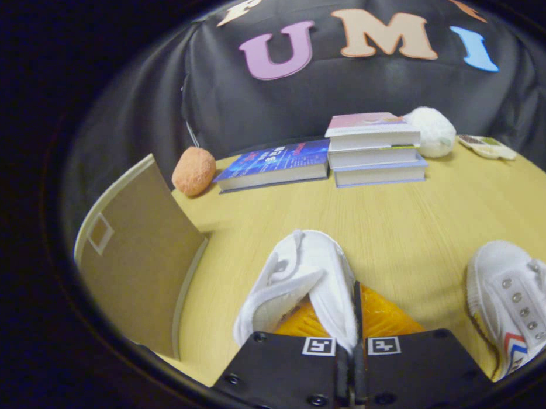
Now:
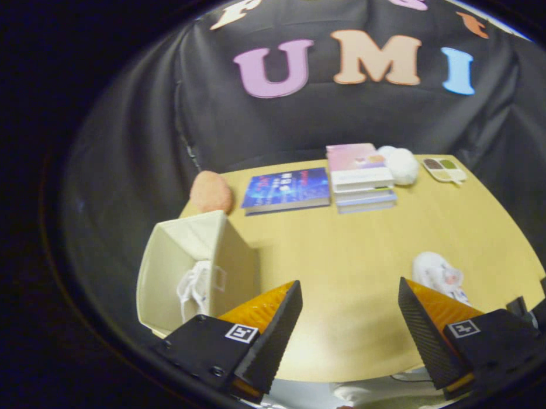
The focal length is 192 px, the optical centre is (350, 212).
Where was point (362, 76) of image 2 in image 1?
[371, 49]
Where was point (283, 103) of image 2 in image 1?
[289, 83]
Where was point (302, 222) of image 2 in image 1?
[281, 199]
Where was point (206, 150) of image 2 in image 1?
[210, 136]
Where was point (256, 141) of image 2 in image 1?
[261, 125]
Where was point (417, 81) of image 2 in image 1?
[434, 55]
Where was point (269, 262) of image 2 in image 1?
[216, 249]
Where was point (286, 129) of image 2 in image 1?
[293, 110]
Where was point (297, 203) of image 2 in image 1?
[281, 173]
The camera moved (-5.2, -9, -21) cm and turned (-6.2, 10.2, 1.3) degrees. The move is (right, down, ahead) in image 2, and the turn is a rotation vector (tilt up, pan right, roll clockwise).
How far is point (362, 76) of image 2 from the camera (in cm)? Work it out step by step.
In image 1: (371, 49)
Lens distortion: too large to triangulate
Depth by eye ≈ 56.9 cm
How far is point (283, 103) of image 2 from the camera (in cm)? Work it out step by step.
In image 1: (289, 83)
Lens distortion: too large to triangulate
Depth by eye ≈ 61.9 cm
